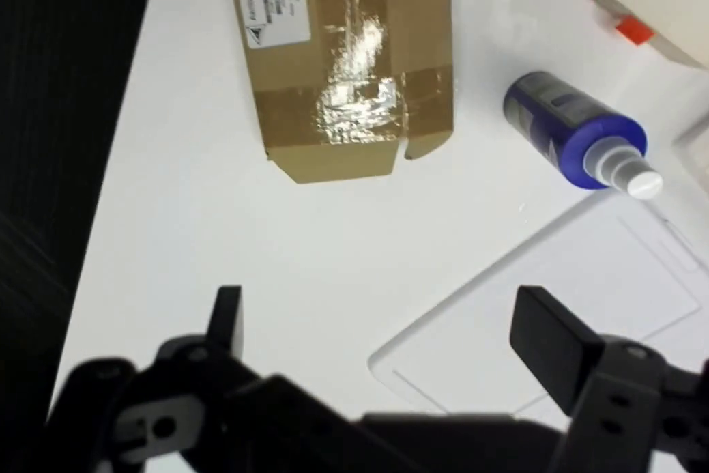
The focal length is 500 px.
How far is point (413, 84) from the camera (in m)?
0.382
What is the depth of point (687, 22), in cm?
36.2
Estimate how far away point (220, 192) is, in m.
0.508
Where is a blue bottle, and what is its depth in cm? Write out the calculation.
Location: (585, 137)
Edge pixels: (565, 176), (604, 105)
Span in the image = √((604 − 565)² + (176 − 105)²) = 81 px
True span ≈ 5.0 cm
Distance from the camera = focal length × true span ÷ span in the image = 500 × 5.0 ÷ 81 = 30.9 cm
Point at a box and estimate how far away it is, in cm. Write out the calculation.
Location: (349, 56)
Edge pixels: (253, 91), (452, 86)
Span in the image = √((452 − 253)² + (91 − 86)²) = 199 px
True span ≈ 15.5 cm
Distance from the camera = focal length × true span ÷ span in the image = 500 × 15.5 ÷ 199 = 38.9 cm
